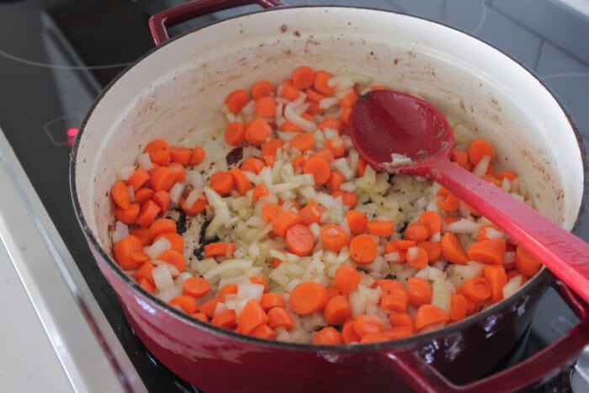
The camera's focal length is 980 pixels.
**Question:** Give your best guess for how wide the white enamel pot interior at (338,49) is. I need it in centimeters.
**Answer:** 28.9 cm.

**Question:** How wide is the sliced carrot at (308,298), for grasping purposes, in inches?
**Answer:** 0.9 in.

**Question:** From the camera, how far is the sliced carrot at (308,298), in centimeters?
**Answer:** 54.1 cm.

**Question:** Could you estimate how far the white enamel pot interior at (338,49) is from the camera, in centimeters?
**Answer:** 65.4 cm.

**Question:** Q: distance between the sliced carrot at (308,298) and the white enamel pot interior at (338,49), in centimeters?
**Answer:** 19.3 cm.

